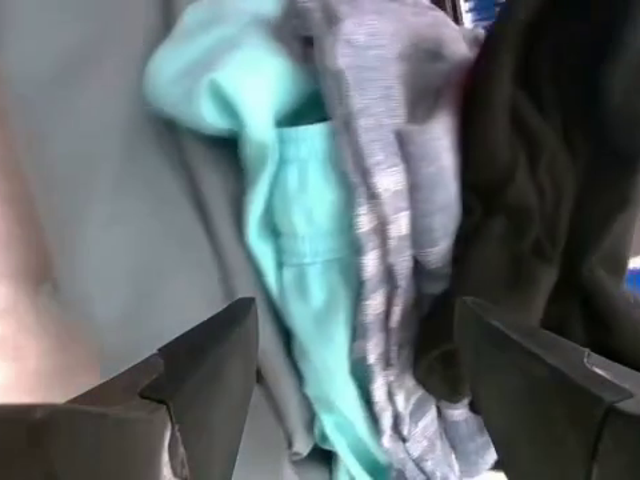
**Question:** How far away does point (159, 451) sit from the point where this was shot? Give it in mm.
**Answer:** 55 mm.

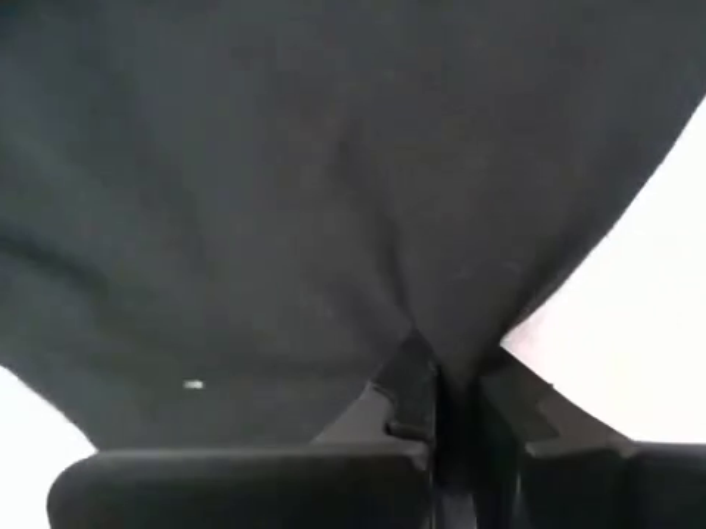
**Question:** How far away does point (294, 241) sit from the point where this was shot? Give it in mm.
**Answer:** 169 mm.

